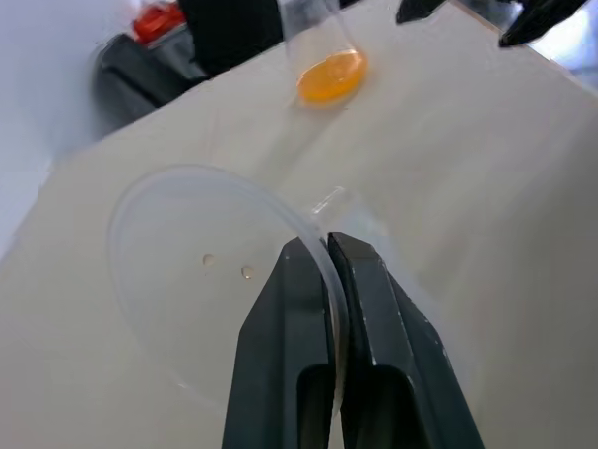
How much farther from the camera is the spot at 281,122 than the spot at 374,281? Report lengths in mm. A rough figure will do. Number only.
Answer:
435
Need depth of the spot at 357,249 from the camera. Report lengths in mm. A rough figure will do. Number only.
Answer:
80
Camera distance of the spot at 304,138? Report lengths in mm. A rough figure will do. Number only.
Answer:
461
